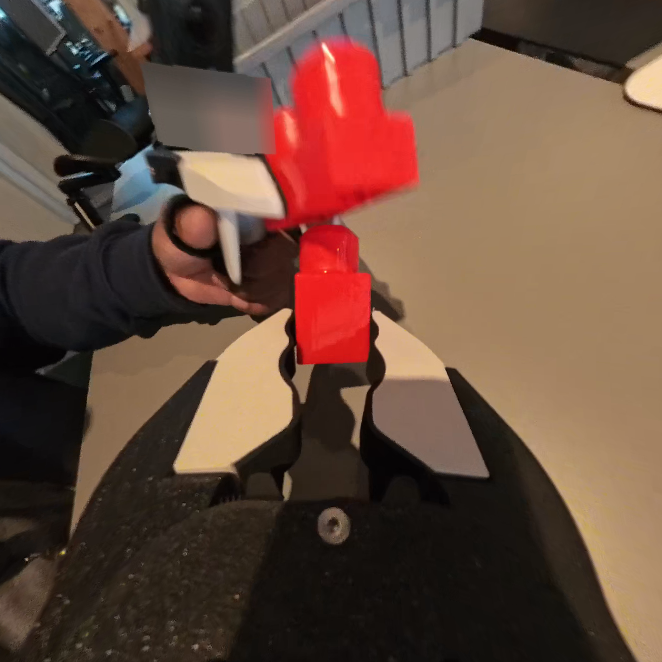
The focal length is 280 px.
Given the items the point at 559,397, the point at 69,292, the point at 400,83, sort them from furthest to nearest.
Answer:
the point at 400,83 → the point at 69,292 → the point at 559,397

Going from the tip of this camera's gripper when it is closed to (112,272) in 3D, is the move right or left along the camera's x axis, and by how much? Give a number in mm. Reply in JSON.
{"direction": "left", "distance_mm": 188}

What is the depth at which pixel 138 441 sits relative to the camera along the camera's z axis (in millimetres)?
67

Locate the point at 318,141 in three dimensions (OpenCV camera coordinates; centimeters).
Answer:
(-0.3, -5.2, 7.6)

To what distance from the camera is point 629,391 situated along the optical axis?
0.147 metres

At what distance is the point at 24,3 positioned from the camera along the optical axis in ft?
5.371

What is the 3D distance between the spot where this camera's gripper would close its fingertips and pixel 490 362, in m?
0.109

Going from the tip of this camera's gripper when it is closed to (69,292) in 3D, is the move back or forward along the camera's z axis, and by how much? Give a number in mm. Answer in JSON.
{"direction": "forward", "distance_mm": 117}

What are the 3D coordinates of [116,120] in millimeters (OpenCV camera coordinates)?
(-1410, -1383, 1828)

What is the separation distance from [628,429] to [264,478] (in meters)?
0.184

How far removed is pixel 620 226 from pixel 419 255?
5.04 inches

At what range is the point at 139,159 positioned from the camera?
56.1cm

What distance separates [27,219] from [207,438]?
3.276 meters

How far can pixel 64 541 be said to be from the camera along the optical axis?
9.22 inches

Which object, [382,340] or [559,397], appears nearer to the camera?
[382,340]

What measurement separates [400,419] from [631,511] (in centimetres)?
14.4

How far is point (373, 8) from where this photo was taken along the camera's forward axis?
0.297 metres

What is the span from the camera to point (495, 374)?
173 millimetres

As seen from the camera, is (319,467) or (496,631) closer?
(496,631)

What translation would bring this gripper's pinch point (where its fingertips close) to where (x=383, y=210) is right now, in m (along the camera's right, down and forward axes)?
(0.050, -0.107, 0.122)

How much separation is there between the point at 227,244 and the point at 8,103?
429.7 cm

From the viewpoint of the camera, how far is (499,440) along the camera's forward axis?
71 mm

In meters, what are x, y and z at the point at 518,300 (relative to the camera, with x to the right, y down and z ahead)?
(0.127, -0.021, 0.187)

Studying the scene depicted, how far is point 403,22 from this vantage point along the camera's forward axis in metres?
0.313

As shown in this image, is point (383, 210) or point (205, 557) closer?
point (205, 557)

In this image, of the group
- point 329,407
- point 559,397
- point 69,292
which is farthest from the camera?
point 69,292

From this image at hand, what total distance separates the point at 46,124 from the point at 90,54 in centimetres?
91.8
